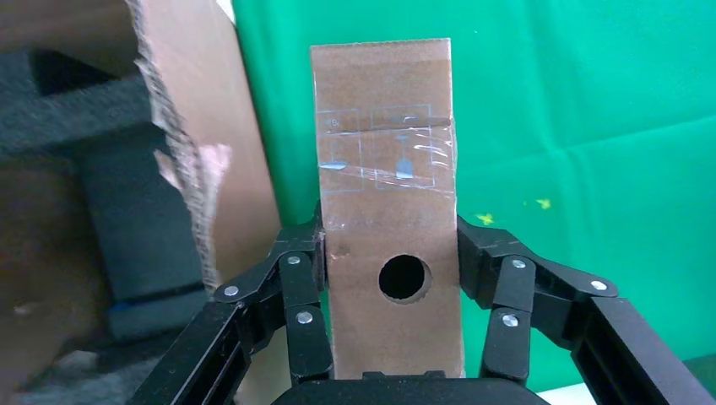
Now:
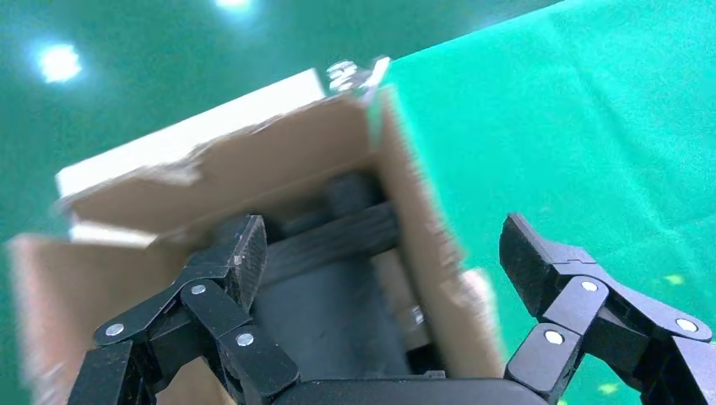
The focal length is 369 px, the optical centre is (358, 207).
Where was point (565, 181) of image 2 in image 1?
[455, 71]
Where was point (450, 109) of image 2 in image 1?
out of view
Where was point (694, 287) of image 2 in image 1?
[561, 214]
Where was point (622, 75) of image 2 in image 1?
out of view
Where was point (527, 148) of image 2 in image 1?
[418, 19]
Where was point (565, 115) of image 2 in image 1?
out of view
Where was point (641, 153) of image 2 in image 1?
[554, 50]
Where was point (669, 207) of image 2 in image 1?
[566, 122]
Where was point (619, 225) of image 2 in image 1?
[504, 135]
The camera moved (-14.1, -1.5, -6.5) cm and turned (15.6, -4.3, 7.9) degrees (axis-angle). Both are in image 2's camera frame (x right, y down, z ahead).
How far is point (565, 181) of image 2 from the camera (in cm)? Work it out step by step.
Same point in image 1: (455, 71)
Lens distortion: small
Corrected for the turn = (455, 71) rotated by (-15.6, 4.3, -7.9) degrees = (466, 162)
Parallax in x = 466 - 565 = -99 px
Pixels from centre = 466 - 358 = 108 px
Depth = (focal length · move right - pixels from centre · move ahead) / parallax = (369 · (-14.1) - 108 · (-6.5)) / (-99) = (-5202.9 - (-702)) / (-99) = -4500.9 / (-99) = 45.5 cm
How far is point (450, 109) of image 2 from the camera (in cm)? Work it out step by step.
Same point in image 1: out of view, so can't triangulate
Depth by eye ≈ 46.2 cm
